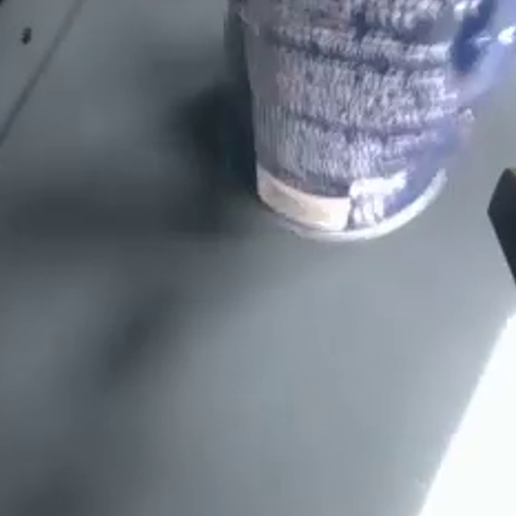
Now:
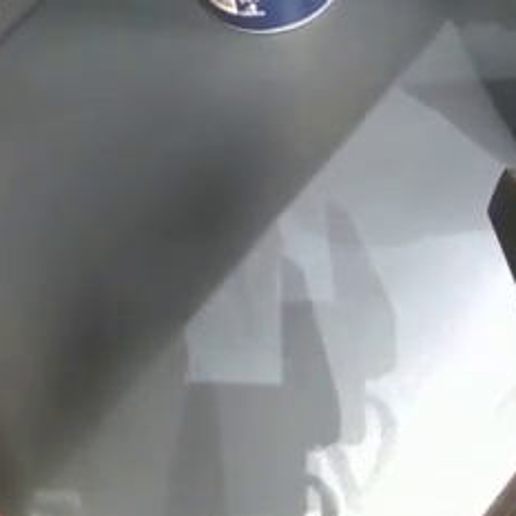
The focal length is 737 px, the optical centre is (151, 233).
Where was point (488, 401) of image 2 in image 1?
out of view
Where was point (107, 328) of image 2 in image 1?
out of view
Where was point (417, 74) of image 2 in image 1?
out of view
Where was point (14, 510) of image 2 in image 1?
out of view
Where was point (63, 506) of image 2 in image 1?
out of view
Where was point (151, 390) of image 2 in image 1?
out of view
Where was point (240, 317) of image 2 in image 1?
out of view
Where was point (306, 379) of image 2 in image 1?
out of view
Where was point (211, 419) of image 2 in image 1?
out of view
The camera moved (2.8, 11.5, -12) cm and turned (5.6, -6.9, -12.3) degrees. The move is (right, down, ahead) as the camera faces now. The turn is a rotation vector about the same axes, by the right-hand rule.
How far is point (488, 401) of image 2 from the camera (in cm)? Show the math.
Match in image 1: out of view, so can't triangulate
Depth by eye ~ 25.0 cm
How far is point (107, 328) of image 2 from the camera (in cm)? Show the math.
Match in image 1: out of view, so can't triangulate
Depth by eye ~ 28.6 cm
